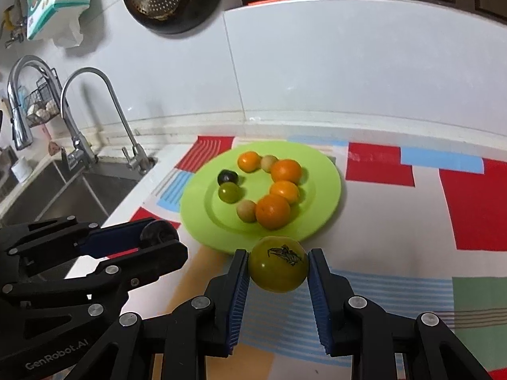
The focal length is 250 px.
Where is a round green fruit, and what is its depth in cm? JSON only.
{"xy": [277, 264], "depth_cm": 10.3}
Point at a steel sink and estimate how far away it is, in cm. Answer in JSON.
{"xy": [66, 186], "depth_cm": 50.7}
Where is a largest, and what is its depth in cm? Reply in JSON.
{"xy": [273, 212], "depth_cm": 26.7}
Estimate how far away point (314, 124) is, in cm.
39.0
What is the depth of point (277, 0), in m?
0.281
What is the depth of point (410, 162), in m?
0.339
